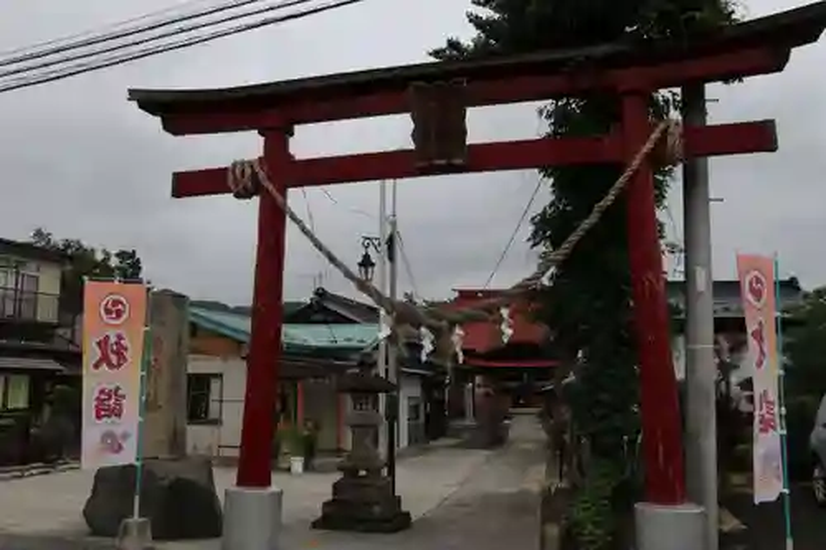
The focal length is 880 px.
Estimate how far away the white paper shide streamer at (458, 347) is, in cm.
780.7
